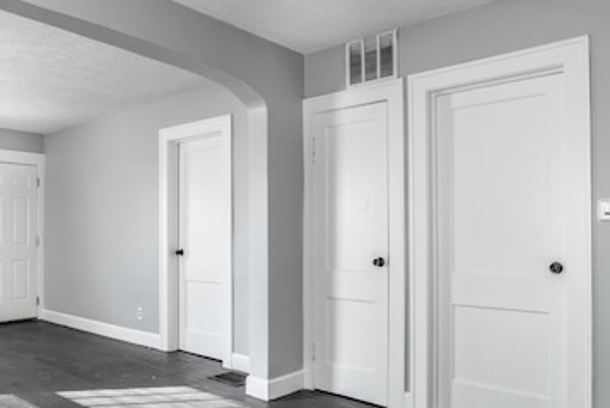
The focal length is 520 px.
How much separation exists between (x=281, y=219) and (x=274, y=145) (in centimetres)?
54

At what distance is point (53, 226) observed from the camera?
6727mm

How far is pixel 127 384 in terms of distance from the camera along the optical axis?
3.96m

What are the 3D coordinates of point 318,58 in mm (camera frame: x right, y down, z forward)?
(87, -1096, 4071)

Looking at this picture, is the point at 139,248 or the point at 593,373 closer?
the point at 593,373

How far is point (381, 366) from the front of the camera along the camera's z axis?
3662 mm

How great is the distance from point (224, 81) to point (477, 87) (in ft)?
5.36

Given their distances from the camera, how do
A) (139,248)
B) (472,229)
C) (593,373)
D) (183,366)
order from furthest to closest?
1. (139,248)
2. (183,366)
3. (472,229)
4. (593,373)

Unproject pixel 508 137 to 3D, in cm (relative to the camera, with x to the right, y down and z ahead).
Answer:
(121, -39, 332)

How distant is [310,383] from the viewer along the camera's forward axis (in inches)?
157

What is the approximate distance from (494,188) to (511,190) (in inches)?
4.0

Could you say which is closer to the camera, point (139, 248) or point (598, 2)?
point (598, 2)

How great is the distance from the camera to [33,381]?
3977 mm

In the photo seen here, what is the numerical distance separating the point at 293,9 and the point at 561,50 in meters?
1.53

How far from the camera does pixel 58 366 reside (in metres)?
4.45

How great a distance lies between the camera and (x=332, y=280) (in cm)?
396

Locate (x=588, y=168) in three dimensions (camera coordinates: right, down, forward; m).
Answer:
(1.50, -0.18, 2.96)

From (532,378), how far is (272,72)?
2.63 m

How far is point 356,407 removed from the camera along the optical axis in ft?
11.9

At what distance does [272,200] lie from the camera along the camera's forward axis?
3.83 meters

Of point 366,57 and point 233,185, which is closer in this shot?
point 366,57

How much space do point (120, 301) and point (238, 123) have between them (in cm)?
259

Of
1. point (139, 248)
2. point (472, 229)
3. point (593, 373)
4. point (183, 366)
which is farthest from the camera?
point (139, 248)
